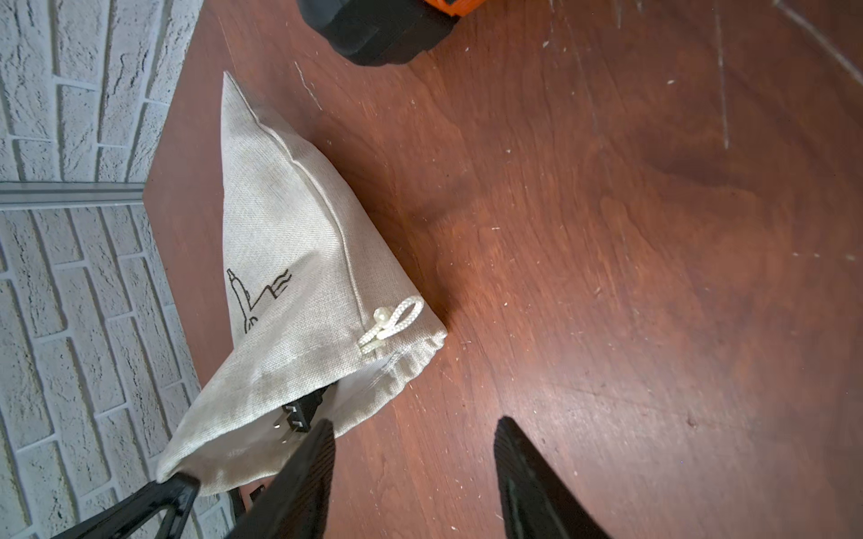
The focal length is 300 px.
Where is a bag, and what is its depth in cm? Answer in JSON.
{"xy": [313, 270], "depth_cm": 19.7}
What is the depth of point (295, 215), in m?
0.205
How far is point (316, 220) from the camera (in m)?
0.197
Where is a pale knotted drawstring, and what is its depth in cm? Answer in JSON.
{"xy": [388, 326], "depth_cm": 16.9}
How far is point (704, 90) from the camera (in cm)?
11.6
